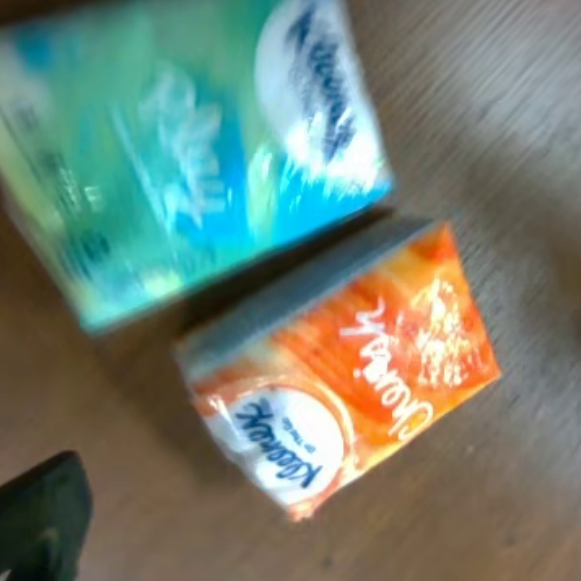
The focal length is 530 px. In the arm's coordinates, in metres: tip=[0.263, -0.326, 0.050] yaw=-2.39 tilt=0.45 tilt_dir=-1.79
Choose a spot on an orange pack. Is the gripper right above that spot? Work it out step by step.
Orange pack: pixel (324, 389)
Where the gripper would land: (288, 409)
Gap right in the picture ≈ 0.008 m
Gap up in the picture ≈ 0.003 m
Picture right, in the arm's axes = (cos(yaw), sin(yaw)) = (cos(-2.39), sin(-2.39)) = (-0.731, -0.683)
Picture up, in the arm's axes = (-sin(yaw), cos(yaw)) = (0.683, -0.731)
Move = gap right × picture right + gap up × picture up = 0.008 × (-0.731, -0.683) + 0.003 × (0.683, -0.731) = (-0.004, -0.008) m
Goal = tip + move = (0.263, -0.326) + (-0.004, -0.008) = (0.259, -0.334) m
Length of the move = √((-0.004)² + (-0.008)²) = 0.009 m
Lined up (within 0.02 m)? 0.009 < 0.02, so yes
